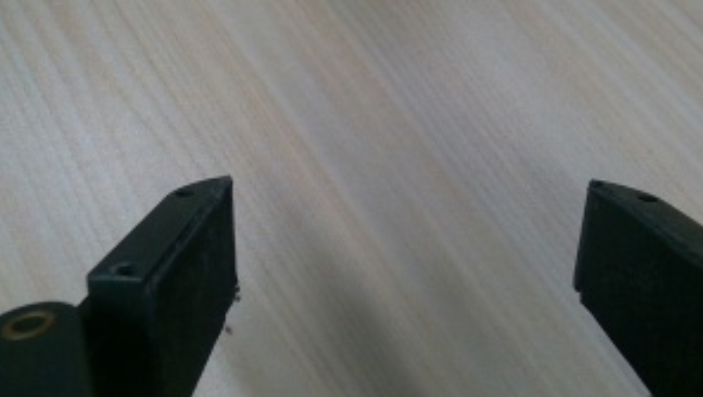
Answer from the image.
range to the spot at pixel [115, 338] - 6.7 centimeters
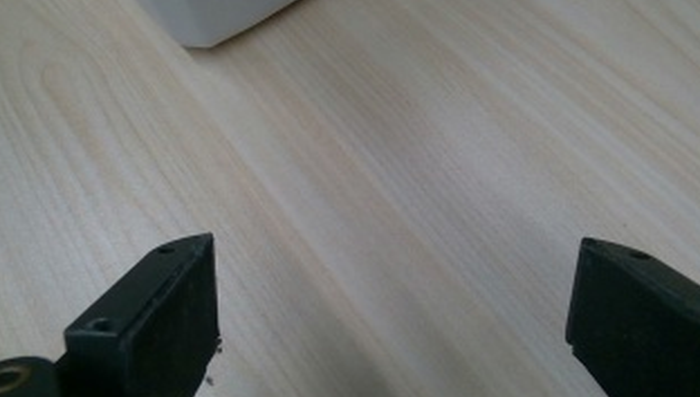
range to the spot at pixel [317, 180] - 15.8 centimeters
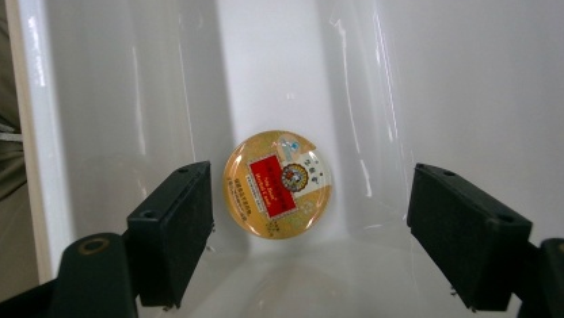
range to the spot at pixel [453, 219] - 7.9 centimeters
